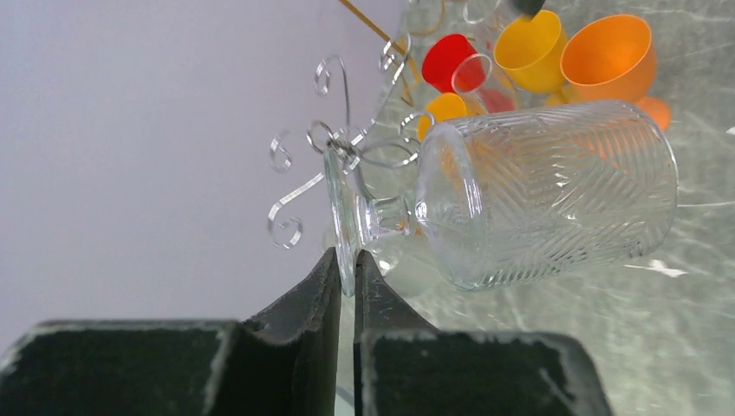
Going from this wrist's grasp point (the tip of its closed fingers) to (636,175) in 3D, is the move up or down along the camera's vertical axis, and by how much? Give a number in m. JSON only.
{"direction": "up", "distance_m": 0.029}

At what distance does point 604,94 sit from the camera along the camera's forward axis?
15.83 inches

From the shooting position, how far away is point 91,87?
1.777ft

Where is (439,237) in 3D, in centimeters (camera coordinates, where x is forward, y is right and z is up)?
(14.5, 2.8, -1.1)

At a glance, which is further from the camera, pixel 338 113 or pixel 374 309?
pixel 338 113

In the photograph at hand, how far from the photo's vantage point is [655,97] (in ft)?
1.616

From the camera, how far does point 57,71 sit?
51.5 cm

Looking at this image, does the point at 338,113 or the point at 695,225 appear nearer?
the point at 695,225

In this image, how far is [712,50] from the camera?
46.6cm

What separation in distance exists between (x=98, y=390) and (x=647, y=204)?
0.150 meters

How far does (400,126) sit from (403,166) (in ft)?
0.316

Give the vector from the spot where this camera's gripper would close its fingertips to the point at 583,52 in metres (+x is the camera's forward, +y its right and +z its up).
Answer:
(0.282, 0.259, 0.201)

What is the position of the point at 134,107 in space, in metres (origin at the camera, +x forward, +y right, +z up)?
(0.580, -0.363, 0.162)

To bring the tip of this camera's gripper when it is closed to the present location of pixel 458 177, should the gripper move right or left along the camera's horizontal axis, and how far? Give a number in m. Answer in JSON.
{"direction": "right", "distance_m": 0.037}

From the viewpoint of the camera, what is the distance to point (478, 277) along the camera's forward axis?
12.6 centimetres

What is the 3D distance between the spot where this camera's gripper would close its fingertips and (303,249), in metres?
0.659

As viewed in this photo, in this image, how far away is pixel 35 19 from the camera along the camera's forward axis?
49.8 centimetres

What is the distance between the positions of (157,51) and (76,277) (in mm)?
369

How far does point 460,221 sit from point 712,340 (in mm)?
441

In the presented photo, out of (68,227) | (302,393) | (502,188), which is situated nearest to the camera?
(302,393)

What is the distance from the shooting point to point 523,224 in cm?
12.0

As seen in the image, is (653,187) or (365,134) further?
(365,134)

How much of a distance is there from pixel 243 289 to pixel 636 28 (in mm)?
699

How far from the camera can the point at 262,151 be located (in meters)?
0.725

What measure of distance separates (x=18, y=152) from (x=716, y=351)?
0.863m

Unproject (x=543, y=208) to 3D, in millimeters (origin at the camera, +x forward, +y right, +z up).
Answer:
(120, 57, 1)

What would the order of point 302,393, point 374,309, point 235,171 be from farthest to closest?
point 235,171, point 374,309, point 302,393
